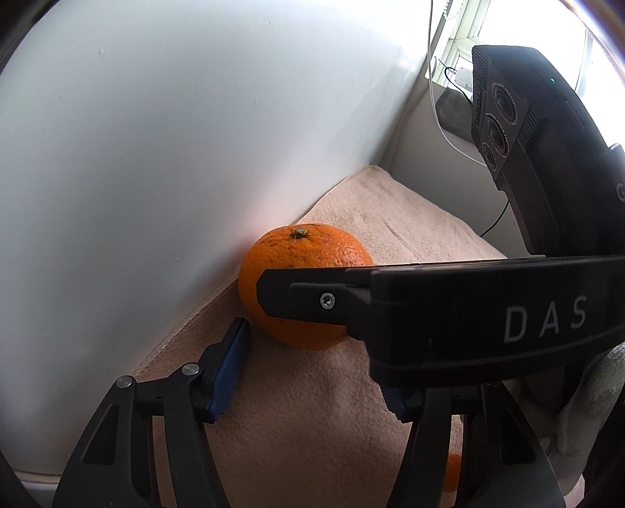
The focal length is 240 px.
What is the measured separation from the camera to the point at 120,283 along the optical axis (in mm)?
62

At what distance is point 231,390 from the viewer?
0.261 ft

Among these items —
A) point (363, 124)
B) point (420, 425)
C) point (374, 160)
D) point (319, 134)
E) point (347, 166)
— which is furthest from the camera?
point (374, 160)

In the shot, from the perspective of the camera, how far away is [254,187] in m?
0.111

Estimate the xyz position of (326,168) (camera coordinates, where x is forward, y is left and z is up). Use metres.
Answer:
(0.190, -0.016, 0.076)

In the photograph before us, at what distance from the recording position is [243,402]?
0.313 ft

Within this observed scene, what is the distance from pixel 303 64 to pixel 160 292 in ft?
0.376

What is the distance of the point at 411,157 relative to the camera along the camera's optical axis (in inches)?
16.73

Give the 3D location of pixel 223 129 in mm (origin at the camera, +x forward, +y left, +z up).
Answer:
(70, 29, 45)

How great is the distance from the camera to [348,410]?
0.346 feet

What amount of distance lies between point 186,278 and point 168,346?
0.036 m

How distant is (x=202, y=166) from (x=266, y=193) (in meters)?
0.056

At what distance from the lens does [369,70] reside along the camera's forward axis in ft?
0.453

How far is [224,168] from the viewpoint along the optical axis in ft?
0.272

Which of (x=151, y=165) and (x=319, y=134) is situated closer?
(x=151, y=165)

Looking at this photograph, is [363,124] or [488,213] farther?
[488,213]

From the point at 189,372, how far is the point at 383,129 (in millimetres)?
368
